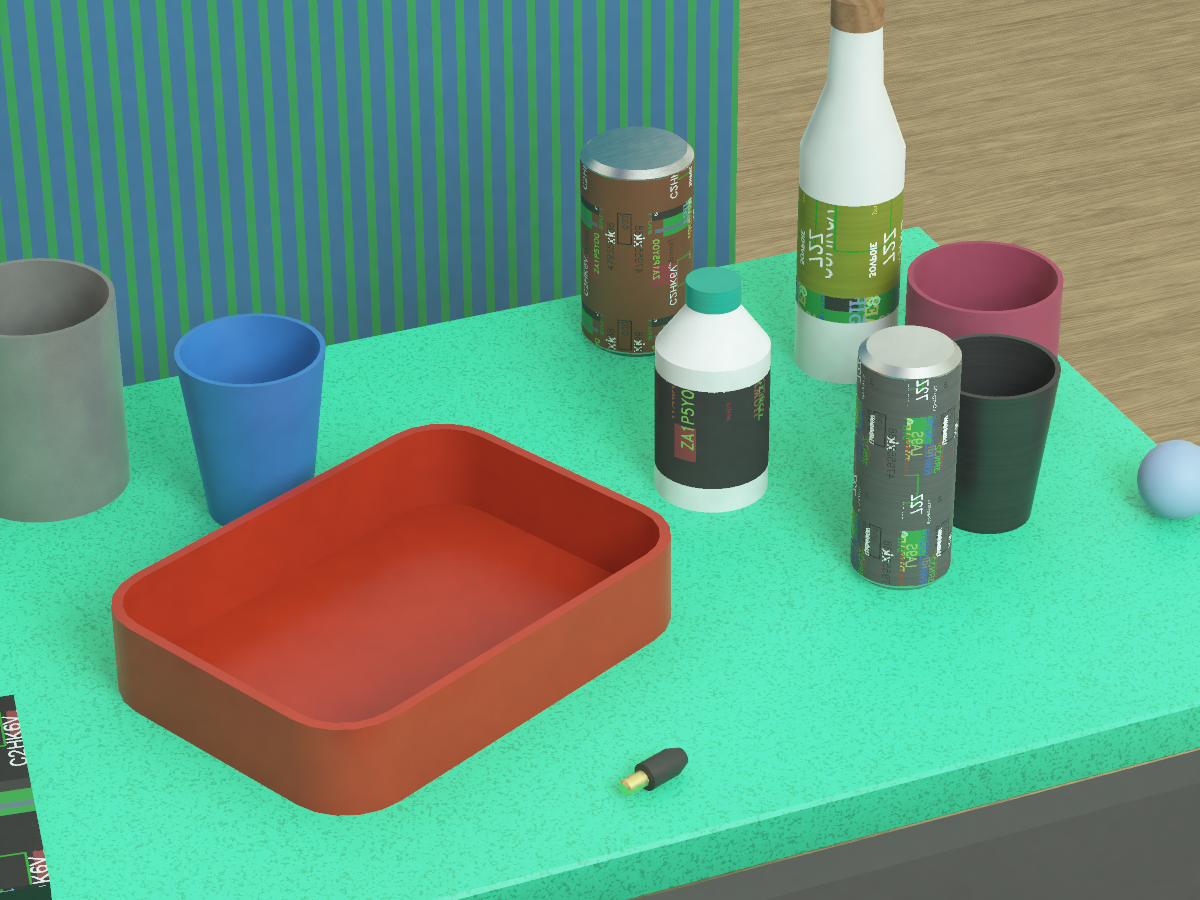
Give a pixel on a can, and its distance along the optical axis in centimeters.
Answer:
(634, 236), 197.7 centimeters

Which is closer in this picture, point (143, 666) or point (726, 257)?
point (143, 666)

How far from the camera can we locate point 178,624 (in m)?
1.760

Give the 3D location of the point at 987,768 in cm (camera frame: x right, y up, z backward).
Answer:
(18.9, -15.6, -168.0)

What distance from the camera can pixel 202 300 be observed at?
2334 millimetres

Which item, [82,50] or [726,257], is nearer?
[82,50]

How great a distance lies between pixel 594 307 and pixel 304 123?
37.1 centimetres

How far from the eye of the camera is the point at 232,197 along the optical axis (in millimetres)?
2305

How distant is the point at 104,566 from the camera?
1.829 metres

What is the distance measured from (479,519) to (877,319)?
276 mm

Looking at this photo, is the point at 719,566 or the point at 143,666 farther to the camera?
the point at 719,566

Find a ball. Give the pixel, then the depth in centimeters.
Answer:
[1171, 479], 183.8 centimeters

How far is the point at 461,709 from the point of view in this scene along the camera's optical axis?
1660 mm

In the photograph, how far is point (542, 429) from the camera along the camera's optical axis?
1951 mm

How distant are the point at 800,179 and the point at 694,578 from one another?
0.268 m

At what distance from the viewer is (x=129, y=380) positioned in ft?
7.682

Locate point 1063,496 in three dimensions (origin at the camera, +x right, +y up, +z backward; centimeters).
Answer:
(25.4, -2.5, -188.5)

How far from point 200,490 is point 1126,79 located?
2311 millimetres

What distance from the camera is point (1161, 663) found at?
68.72 inches
